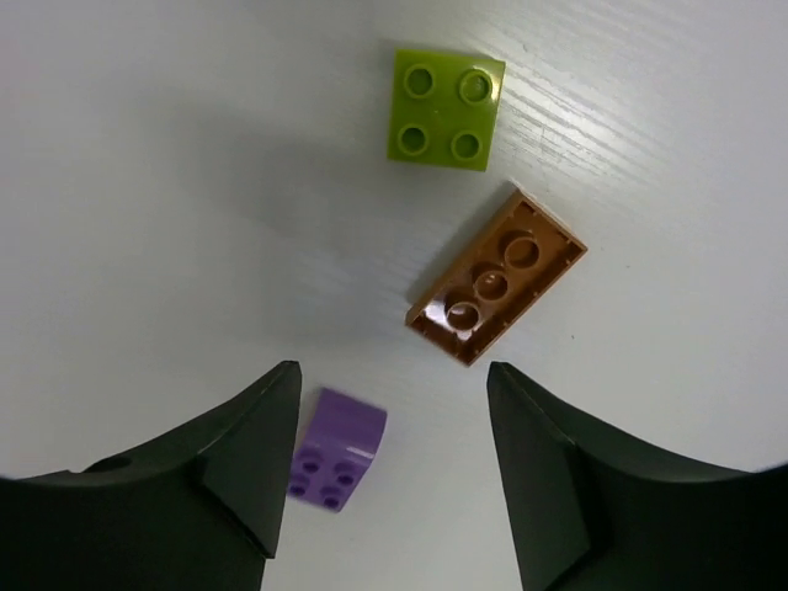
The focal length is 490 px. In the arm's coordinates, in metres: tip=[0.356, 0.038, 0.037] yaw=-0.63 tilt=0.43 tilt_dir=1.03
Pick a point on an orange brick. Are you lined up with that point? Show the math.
Orange brick: pixel (496, 275)
Going straight down, the gripper lands at: (399, 308)
Gap right in the picture ≈ 0.036 m
Gap up in the picture ≈ 0.017 m
Picture right, in the arm's axes = (cos(yaw), sin(yaw)) = (cos(-0.63), sin(-0.63)) = (0.808, -0.589)
Picture up, in the arm's axes = (-sin(yaw), cos(yaw)) = (0.589, 0.808)
Move = gap right × picture right + gap up × picture up = 0.036 × (0.808, -0.589) + 0.017 × (0.589, 0.808) = (0.039, -0.007) m
New position = tip + move = (0.356, 0.038) + (0.039, -0.007) = (0.395, 0.031) m
Length of the move = √(0.039² + (-0.007)²) = 0.040 m
Lined up (within 0.02 m)? 0.040 ≥ 0.02, so no
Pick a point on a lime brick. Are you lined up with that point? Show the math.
Lime brick: pixel (445, 105)
Going straight down, the gripper lands at: (399, 308)
Gap right in the picture ≈ 0.015 m
Gap up in the picture ≈ 0.075 m
Picture right, in the arm's axes = (cos(yaw), sin(yaw)) = (cos(-0.63), sin(-0.63)) = (0.808, -0.589)
Picture up, in the arm's axes = (-sin(yaw), cos(yaw)) = (0.589, 0.808)
Move = gap right × picture right + gap up × picture up = 0.015 × (0.808, -0.589) + 0.075 × (0.589, 0.808) = (0.056, 0.052) m
New position = tip + move = (0.356, 0.038) + (0.056, 0.052) = (0.412, 0.090) m
Length of the move = √(0.056² + 0.052²) = 0.076 m
Lined up (within 0.02 m)? 0.076 ≥ 0.02, so no
